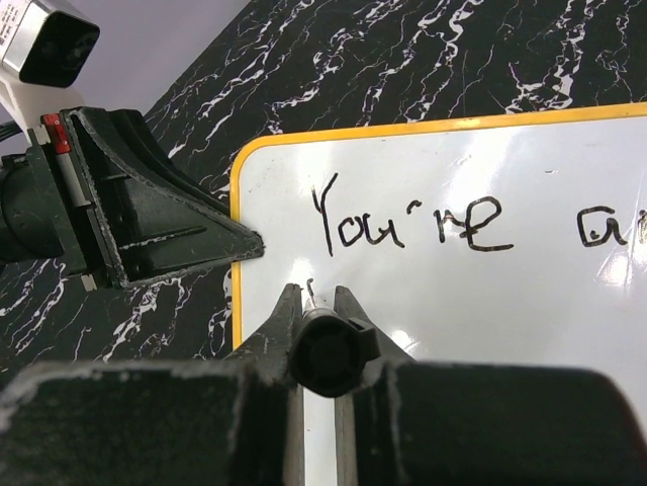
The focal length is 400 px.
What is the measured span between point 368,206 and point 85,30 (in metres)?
0.184

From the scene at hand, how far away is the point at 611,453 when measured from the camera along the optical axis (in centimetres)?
3.2

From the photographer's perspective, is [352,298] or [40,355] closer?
[352,298]

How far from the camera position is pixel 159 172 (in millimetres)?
243

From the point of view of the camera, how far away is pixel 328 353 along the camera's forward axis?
7.7 centimetres

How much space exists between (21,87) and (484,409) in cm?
25.7

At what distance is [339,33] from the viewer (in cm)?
55.9

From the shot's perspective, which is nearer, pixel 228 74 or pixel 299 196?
pixel 299 196

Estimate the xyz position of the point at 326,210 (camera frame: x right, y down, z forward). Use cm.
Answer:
(-0.1, -2.1, 22.3)

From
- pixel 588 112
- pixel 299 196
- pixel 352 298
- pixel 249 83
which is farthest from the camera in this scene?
pixel 249 83

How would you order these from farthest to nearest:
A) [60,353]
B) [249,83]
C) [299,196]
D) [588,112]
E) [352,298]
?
[249,83] → [60,353] → [299,196] → [588,112] → [352,298]

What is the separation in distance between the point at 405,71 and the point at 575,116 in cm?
34.3

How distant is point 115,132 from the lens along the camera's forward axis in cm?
22.0

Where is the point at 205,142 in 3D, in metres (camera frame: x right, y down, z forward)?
(-0.160, -0.138, 0.518)

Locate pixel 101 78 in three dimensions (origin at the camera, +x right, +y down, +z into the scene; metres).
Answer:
(-0.316, -0.236, 0.548)

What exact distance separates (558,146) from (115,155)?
22.1 centimetres

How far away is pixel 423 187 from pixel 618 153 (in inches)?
3.38

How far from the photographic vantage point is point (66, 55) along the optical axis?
21.6 cm

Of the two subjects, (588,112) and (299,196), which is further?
(299,196)

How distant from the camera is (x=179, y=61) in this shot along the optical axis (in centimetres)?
63.3

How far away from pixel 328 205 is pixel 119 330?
30.3 centimetres

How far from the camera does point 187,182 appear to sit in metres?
0.246

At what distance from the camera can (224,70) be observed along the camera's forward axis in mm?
591
